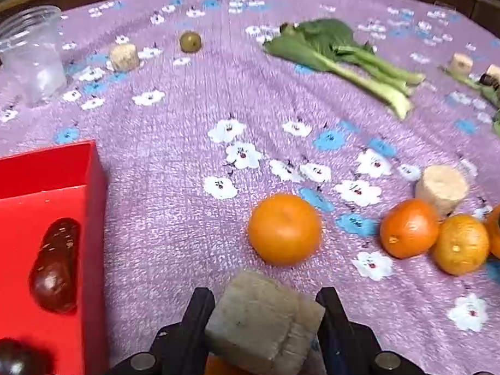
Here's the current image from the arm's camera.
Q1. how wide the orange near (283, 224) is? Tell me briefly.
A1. The orange near (283, 224) measures 35 mm across.

